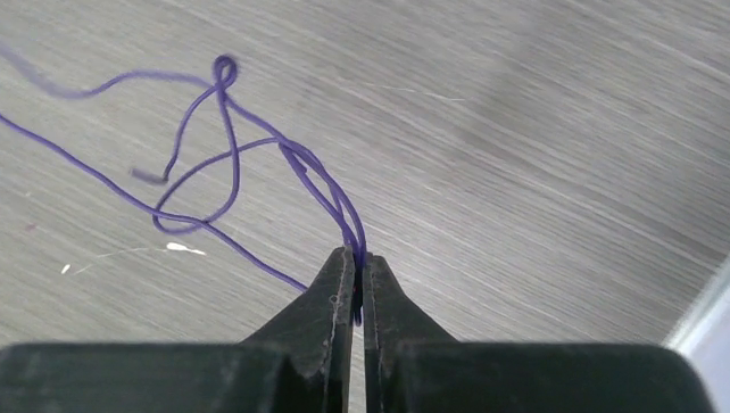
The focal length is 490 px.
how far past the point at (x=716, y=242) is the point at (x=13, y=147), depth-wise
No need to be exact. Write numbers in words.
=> four centimetres
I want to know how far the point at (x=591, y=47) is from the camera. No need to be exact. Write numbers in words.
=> twenty-five centimetres
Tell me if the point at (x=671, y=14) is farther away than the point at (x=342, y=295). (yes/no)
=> yes
